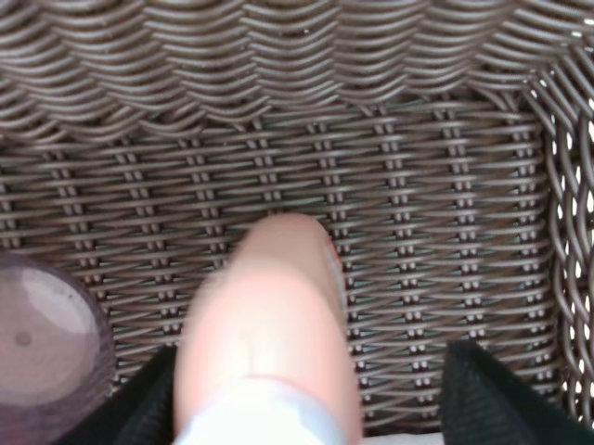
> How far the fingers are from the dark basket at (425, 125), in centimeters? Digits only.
9.4
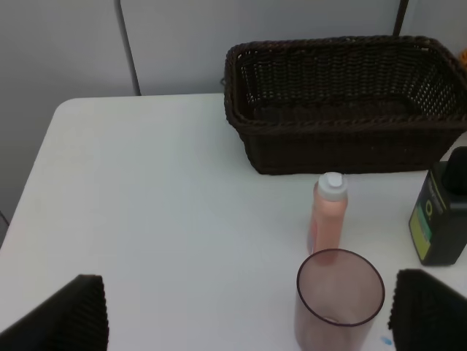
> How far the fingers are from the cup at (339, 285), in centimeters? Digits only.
31.0
